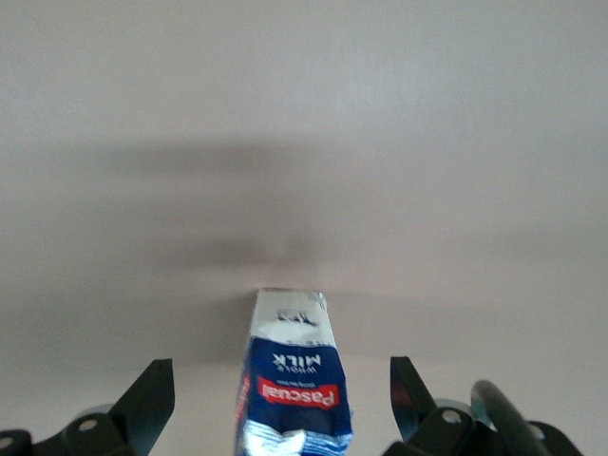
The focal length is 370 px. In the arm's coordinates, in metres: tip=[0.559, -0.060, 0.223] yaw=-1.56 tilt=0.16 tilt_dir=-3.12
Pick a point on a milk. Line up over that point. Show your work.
Milk: pixel (290, 381)
Going straight down, the gripper lands at: (292, 227)
Offset right in the picture ~ 0.000 m
Offset up in the picture ~ -0.069 m
Picture right, in the arm's axes = (cos(yaw), sin(yaw)) = (cos(-1.56), sin(-1.56)) = (0.011, -1.000)
Picture up, in the arm's axes = (-sin(yaw), cos(yaw)) = (1.000, 0.011)
Move = offset right * picture right + offset up * picture up = 0.000 * (0.011, -1.000) + (-0.069) * (1.000, 0.011) = (-0.069, -0.001) m
Goal = tip + move = (0.559, -0.060) + (-0.069, -0.001) = (0.490, -0.061) m
Length of the move = sqrt((-0.069)**2 + (-0.001)**2) = 0.069 m
Lined up before the move (within 0.02 m)? 0.069 >= 0.02, so no
